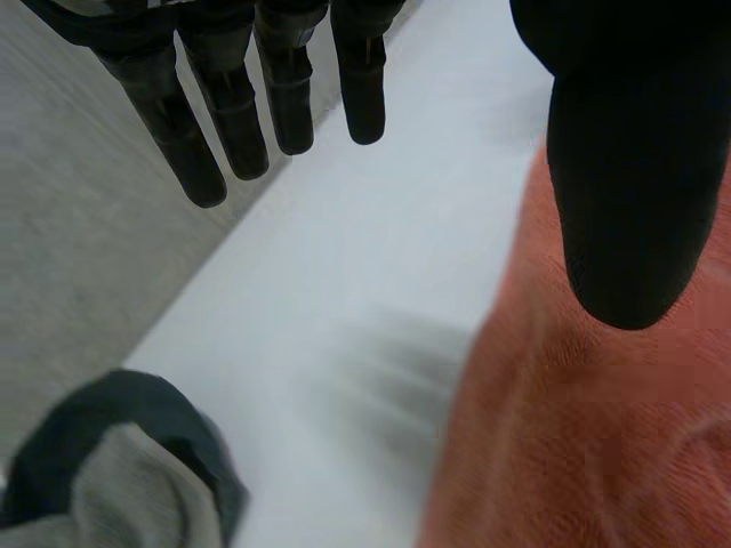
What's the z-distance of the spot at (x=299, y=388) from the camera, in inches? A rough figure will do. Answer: 13 in
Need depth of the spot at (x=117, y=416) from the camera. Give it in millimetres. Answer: 353 mm
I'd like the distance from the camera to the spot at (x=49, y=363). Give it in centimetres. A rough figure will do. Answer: 59 cm
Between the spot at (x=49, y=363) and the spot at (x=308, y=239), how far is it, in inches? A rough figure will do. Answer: 16 in
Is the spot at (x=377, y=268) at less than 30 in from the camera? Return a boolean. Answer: true
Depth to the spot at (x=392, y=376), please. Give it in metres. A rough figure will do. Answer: 0.29 m
